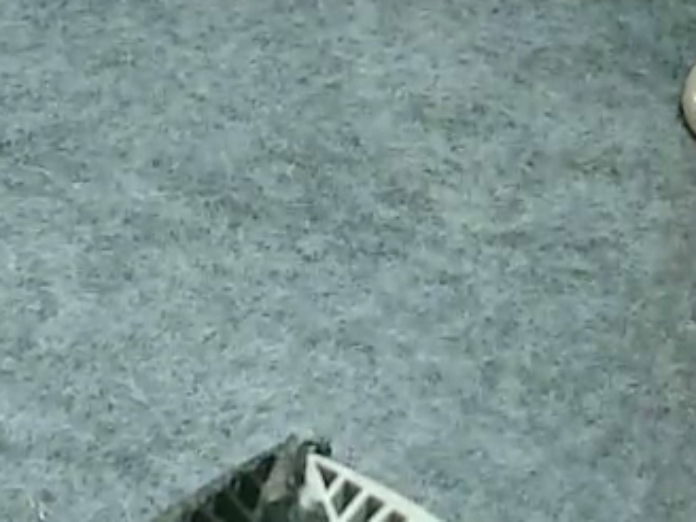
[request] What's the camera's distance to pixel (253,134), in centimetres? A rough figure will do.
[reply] That's 22 centimetres.
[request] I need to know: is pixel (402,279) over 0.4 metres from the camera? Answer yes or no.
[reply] No
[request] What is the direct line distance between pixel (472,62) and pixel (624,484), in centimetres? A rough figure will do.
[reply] My estimate is 11 centimetres.
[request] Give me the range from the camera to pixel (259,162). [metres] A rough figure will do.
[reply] 0.22 metres.
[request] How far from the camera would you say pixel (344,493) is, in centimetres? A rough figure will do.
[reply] Around 12 centimetres.
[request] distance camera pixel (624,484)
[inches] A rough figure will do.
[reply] Roughly 7 inches from the viewpoint.
